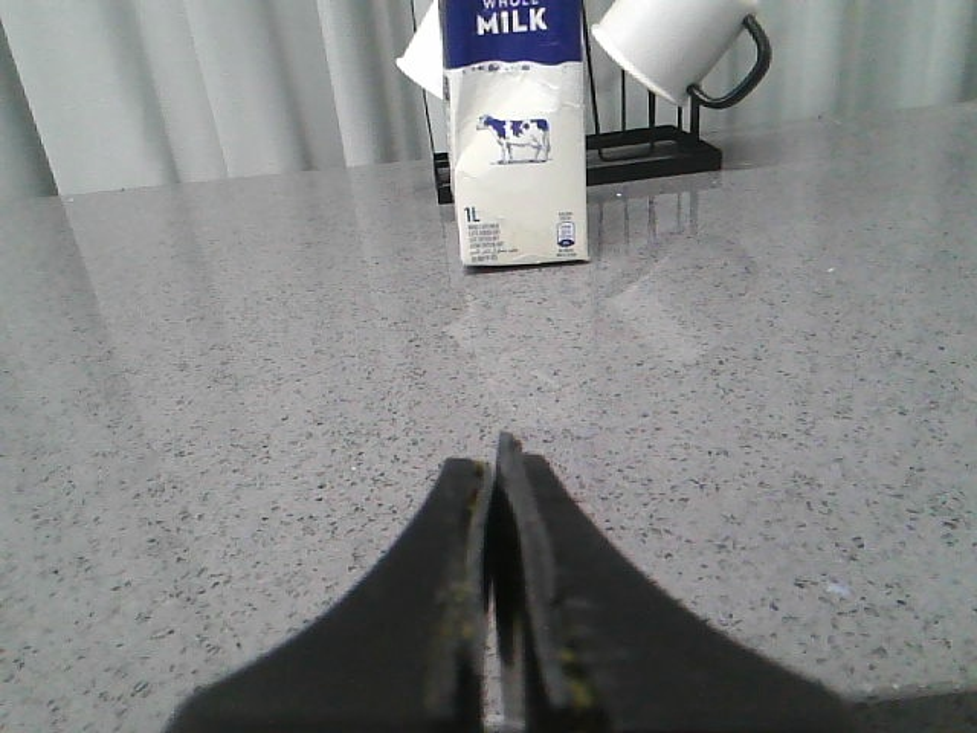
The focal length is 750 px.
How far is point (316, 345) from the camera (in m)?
0.365
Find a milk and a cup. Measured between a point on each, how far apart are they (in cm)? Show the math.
Milk: pixel (513, 54), depth ~ 38.2 cm
Cup: pixel (666, 41), depth ~ 52.2 cm
Gap across the image ~ 12.5 cm
Depth gap = 52.2 - 38.2 = 14.0 cm
Total distance = sqrt(gap across the image**2 + depth gap**2) = sqrt(12.5**2 + 14.0**2) = 18.8 cm
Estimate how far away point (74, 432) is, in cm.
31.1
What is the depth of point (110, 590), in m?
0.223
